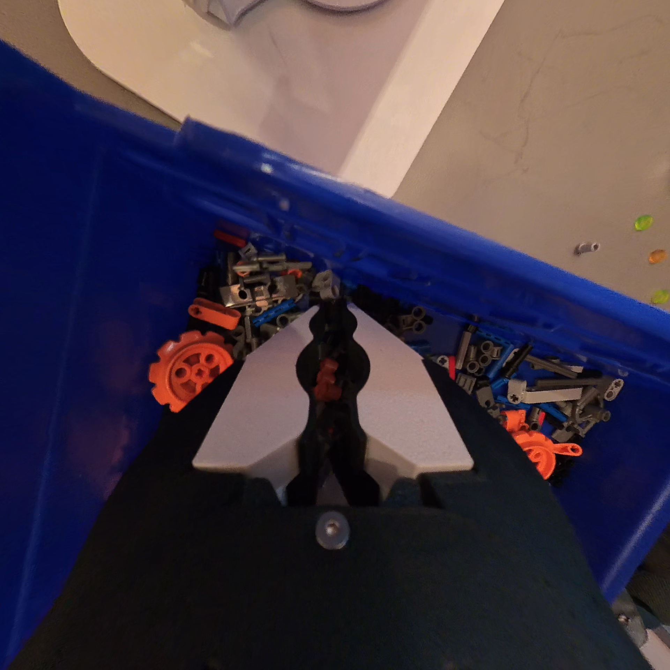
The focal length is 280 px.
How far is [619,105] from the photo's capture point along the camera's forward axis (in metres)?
0.153

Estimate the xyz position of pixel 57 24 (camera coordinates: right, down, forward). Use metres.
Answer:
(-0.122, -0.136, 0.123)

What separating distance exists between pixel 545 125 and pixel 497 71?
39 millimetres

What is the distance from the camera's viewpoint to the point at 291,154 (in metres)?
0.140

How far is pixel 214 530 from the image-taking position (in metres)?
0.049

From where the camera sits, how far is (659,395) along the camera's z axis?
0.161 metres

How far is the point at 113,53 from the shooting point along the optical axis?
124 millimetres

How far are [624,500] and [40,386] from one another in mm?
276

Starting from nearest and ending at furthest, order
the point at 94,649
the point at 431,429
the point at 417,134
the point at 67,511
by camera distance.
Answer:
the point at 94,649 < the point at 431,429 < the point at 67,511 < the point at 417,134

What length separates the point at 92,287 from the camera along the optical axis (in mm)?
81

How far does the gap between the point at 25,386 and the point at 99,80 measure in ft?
0.475

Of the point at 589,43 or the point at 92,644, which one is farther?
the point at 589,43

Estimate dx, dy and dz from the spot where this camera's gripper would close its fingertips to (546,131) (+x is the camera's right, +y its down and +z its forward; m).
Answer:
(0.115, -0.095, 0.001)

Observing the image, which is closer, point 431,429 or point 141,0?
point 431,429

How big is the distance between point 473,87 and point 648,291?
0.546ft

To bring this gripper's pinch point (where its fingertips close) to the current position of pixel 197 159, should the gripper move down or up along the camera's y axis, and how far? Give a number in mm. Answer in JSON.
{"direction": "up", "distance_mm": 20}

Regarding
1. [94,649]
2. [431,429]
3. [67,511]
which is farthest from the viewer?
[67,511]

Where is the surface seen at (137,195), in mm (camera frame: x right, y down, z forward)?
(-59, -42, 85)

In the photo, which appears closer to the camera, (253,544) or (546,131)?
(253,544)

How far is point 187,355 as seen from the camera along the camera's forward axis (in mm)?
130

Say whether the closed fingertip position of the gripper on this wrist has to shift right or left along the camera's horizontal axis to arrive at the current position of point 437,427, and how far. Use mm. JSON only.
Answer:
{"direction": "right", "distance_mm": 26}

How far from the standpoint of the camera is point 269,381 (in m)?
0.086

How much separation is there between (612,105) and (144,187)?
0.233 meters

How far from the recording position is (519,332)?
130 mm

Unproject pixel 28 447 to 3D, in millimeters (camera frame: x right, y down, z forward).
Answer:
(-86, 32, 79)

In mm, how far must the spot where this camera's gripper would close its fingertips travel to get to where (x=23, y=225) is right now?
114

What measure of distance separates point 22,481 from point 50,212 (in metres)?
0.076
